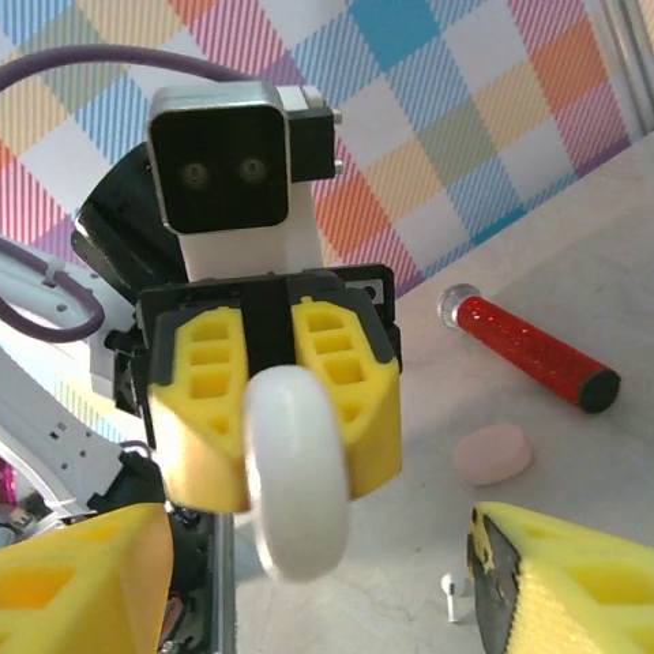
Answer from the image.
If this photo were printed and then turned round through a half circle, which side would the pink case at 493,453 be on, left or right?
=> Left.
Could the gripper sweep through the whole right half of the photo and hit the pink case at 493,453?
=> Yes.
